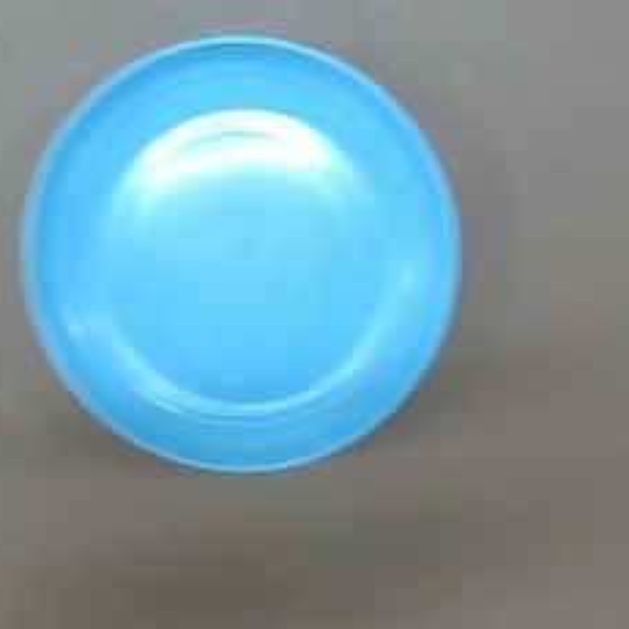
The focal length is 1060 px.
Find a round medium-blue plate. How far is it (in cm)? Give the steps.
Position in the image: (242, 255)
Opposite edges: (20, 254), (460, 254)
Size in the image = 460 - 20 = 440 px
True size ≈ 20.1 cm
Distance from the camera = focal length * true size / size in the image = 1060 * 20.1 / 440 = 48.4 cm
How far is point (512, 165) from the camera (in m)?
0.51
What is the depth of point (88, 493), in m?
0.53
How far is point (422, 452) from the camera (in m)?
0.54
